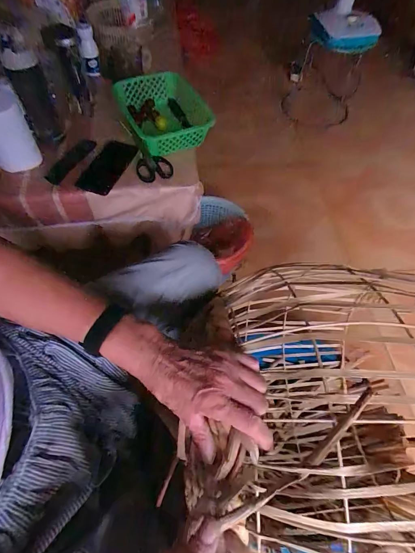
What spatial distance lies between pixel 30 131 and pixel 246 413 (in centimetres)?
71.7

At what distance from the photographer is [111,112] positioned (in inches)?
28.80

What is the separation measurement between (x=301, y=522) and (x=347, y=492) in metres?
0.054

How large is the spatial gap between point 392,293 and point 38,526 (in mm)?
550

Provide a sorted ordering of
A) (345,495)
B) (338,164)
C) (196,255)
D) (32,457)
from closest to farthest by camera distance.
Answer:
(345,495) < (32,457) < (196,255) < (338,164)

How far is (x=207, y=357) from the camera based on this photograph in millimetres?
338

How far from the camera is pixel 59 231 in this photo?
27.45 inches

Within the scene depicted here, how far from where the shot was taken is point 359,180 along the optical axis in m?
1.459

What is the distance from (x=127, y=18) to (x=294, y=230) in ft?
3.645

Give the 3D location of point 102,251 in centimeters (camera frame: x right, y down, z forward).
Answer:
(-26.9, -6.4, 75.0)

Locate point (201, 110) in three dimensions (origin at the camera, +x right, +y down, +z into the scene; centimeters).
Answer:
(-1.7, -41.9, 76.9)

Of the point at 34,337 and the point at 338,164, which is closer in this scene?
the point at 34,337

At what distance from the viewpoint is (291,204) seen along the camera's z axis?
1532mm

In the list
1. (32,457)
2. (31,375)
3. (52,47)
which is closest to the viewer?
(32,457)

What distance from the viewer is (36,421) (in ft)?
1.139

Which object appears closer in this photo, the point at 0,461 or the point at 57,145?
the point at 0,461

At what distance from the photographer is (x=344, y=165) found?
1.424 m

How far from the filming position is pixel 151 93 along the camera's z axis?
2.503 ft

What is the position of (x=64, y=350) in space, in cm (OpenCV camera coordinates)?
(-21.0, 10.9, 42.4)

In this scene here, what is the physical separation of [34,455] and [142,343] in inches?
7.12

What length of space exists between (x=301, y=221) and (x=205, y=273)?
120.0cm

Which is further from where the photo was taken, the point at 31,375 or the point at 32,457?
the point at 31,375

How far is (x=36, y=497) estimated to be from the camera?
323 mm
